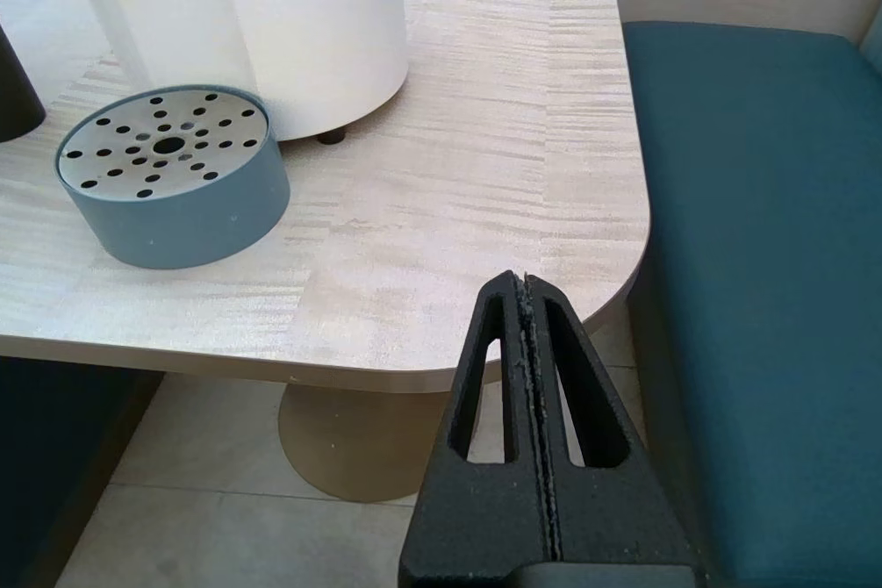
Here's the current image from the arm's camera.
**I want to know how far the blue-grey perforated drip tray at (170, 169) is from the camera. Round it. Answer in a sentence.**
The estimated depth of the blue-grey perforated drip tray at (170, 169) from the camera is 32 cm.

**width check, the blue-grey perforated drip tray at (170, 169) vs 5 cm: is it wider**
yes

